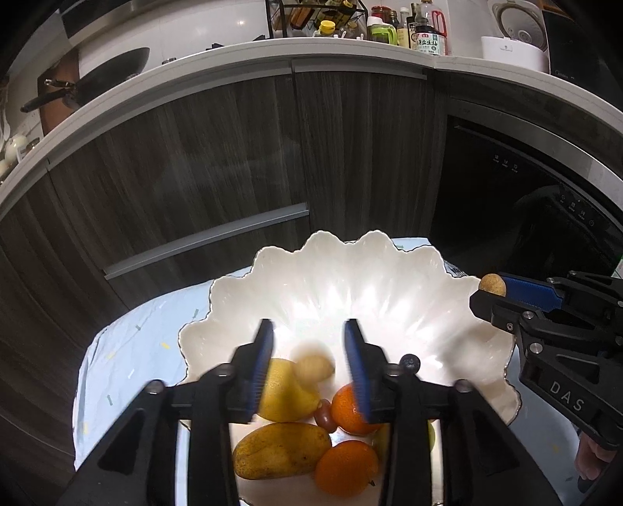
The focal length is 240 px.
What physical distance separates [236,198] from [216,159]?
0.339 feet

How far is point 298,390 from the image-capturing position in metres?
0.157

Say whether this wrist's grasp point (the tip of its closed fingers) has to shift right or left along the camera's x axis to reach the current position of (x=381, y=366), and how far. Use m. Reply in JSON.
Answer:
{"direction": "right", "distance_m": 0.027}

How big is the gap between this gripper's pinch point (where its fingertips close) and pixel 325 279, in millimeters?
135

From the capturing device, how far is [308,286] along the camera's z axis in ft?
0.856

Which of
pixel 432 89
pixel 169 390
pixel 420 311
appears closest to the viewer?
pixel 169 390

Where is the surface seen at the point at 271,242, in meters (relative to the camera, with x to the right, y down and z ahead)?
(-0.095, -0.057, 0.603)

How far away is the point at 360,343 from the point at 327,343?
0.148 metres

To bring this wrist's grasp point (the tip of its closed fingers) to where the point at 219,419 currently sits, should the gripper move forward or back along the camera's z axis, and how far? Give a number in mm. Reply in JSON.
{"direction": "back", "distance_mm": 77}

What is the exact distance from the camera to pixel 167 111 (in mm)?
325

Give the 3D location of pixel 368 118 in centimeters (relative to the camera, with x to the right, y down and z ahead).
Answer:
(13.9, -33.9, 46.9)

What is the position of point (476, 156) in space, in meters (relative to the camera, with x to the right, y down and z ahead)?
(0.410, -0.266, 0.437)

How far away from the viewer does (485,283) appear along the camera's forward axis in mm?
126

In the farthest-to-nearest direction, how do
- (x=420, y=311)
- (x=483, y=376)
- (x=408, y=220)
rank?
(x=408, y=220) → (x=420, y=311) → (x=483, y=376)

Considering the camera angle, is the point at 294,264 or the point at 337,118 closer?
the point at 294,264

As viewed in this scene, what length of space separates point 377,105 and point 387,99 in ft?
0.109

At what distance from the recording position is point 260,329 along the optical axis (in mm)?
110

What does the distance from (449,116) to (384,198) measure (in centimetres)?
30.8

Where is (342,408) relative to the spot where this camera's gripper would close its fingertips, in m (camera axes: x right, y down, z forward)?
(0.025, 0.070, 0.021)

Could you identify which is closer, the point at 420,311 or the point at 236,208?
the point at 420,311

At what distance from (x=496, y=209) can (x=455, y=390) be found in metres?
0.586

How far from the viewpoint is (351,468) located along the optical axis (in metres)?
0.108

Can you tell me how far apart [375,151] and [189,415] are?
0.611m

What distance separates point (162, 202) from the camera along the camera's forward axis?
0.437 meters

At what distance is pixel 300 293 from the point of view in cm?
25.9

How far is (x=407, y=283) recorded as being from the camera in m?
0.240

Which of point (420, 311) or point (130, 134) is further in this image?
point (130, 134)
